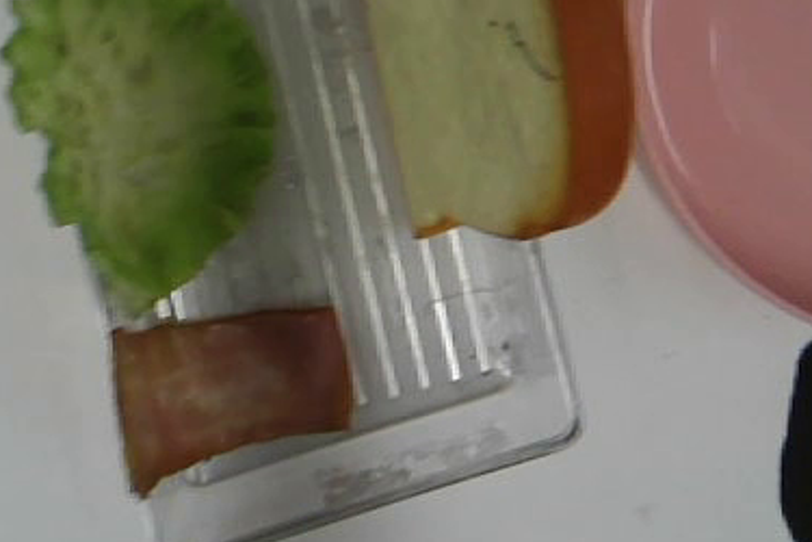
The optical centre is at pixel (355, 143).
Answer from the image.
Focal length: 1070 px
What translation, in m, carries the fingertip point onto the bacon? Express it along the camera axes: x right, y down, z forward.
-0.049, 0.049, 0.234
